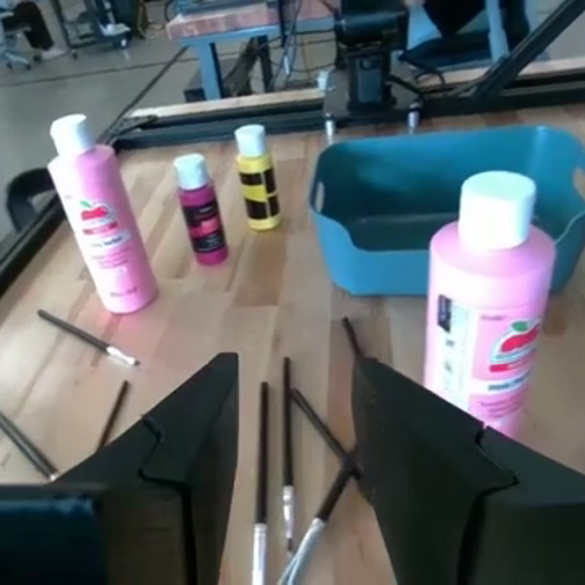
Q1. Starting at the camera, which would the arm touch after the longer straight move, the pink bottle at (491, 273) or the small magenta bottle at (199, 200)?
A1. the small magenta bottle

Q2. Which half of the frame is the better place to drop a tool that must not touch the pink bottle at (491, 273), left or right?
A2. left

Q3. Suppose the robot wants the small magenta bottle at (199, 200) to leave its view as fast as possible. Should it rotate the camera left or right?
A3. right

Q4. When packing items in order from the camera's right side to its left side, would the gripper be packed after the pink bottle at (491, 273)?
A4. yes

